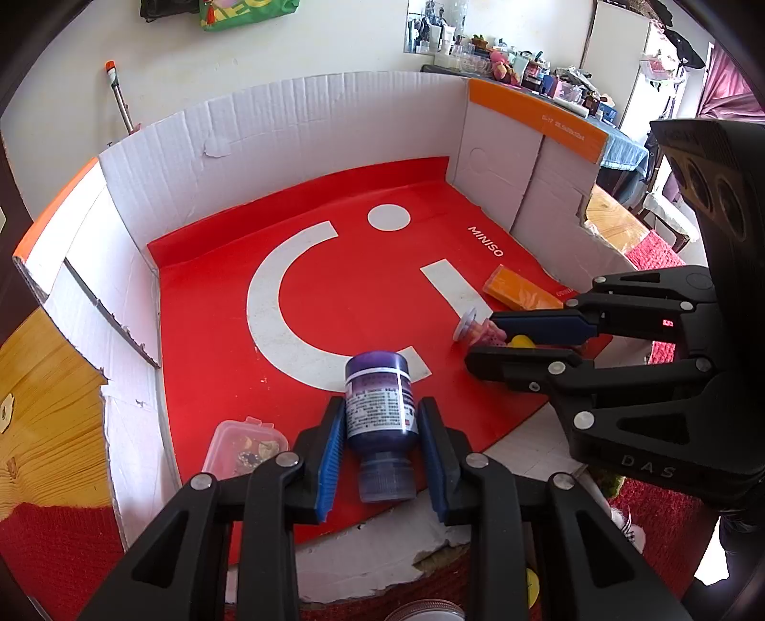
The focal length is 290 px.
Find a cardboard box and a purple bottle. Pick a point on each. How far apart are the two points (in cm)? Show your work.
Cardboard box: pixel (524, 158), depth ≈ 16.6 cm
Purple bottle: pixel (381, 410), depth ≈ 10.0 cm
Gap in the image plane ≈ 18.3 cm
Depth gap = 16.6 − 10.0 = 6.6 cm
Distance = √(gap in the image plane² + depth gap²) = √(18.3² + 6.6²) = 19.5 cm
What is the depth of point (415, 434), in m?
0.100
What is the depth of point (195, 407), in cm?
12.3
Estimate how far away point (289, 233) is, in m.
0.195
